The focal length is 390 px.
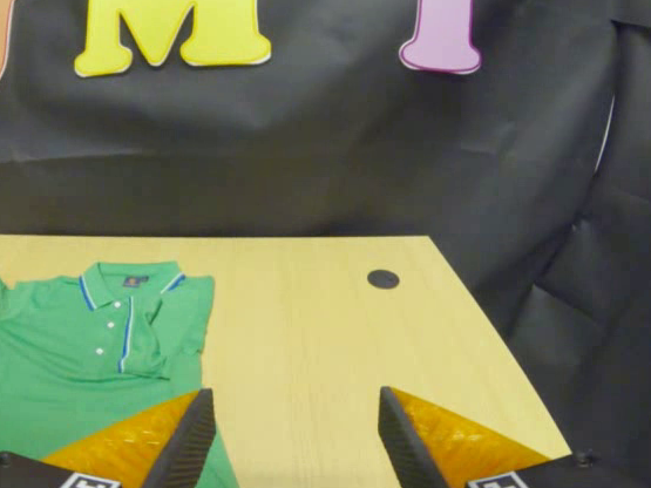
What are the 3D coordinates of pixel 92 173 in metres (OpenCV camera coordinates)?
(-0.432, -0.149, 0.592)

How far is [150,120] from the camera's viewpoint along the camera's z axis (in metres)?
0.561

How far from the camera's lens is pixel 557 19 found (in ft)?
1.611

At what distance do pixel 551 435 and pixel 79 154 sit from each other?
87.4 centimetres

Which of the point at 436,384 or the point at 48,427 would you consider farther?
the point at 436,384

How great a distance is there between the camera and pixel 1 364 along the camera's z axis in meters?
0.331

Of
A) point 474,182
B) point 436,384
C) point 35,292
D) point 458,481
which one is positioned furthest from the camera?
point 474,182

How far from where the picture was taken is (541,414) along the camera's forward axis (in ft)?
1.157

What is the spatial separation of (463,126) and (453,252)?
0.309 meters

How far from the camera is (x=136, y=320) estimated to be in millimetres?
454

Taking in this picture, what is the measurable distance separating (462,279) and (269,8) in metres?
0.739

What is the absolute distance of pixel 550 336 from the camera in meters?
0.811

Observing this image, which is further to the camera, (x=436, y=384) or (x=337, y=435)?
(x=436, y=384)

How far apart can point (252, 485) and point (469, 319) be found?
393mm

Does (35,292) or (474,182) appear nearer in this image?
(35,292)

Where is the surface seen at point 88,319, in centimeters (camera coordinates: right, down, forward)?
(-33.0, 12.5, 44.4)

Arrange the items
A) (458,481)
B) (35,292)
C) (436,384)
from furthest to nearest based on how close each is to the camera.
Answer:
(35,292) → (436,384) → (458,481)

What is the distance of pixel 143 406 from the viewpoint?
1.126 ft

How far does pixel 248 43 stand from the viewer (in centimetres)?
51.4

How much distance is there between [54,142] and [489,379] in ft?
2.711

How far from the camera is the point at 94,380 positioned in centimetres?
35.7

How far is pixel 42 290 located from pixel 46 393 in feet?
0.796

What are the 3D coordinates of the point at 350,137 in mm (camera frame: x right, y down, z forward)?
(45, -206, 623)
